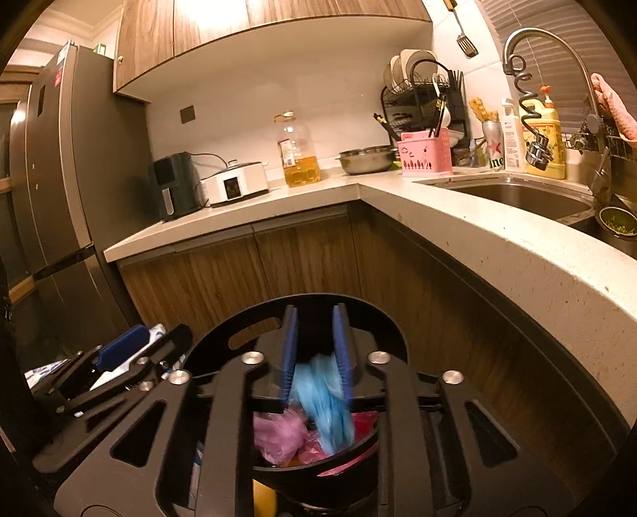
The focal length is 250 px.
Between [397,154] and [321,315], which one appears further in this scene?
[397,154]

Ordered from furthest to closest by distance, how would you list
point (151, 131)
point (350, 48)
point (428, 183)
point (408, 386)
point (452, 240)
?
point (151, 131) → point (350, 48) → point (428, 183) → point (452, 240) → point (408, 386)

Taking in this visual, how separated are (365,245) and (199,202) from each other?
2.771ft

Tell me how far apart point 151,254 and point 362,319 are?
79.7cm

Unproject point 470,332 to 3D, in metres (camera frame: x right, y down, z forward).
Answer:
(0.204, 0.105, 0.259)

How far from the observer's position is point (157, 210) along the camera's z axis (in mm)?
1133

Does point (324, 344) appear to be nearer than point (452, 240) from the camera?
No

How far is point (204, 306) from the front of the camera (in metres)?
0.810

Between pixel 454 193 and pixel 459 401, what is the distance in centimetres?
37.6

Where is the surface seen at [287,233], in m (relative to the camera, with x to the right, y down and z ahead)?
(-0.086, -0.062, 0.741)

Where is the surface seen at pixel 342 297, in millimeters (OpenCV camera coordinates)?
(32, 53, 290)

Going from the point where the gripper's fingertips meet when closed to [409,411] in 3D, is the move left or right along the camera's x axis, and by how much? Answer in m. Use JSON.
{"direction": "right", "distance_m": 0.025}

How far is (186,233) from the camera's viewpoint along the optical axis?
2.311 ft

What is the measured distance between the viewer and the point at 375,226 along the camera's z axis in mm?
695

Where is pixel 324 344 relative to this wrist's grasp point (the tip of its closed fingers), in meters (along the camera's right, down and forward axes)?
(0.012, 0.091, 0.191)

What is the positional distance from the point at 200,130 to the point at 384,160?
96.7 cm

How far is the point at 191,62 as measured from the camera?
2.470 ft

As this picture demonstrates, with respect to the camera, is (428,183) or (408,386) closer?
(408,386)

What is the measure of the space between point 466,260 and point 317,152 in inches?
43.43

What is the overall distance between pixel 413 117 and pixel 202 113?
3.669 feet

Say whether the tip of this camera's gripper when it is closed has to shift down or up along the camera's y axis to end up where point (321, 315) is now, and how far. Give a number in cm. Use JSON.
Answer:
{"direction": "down", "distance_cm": 4.5}

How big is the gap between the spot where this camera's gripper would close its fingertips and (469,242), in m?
0.171

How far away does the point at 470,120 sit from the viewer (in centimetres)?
75.6

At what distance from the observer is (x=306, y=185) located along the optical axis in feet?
2.932

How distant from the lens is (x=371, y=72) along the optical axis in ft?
3.382

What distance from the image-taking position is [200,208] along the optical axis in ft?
3.591

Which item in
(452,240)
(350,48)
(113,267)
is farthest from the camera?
(350,48)
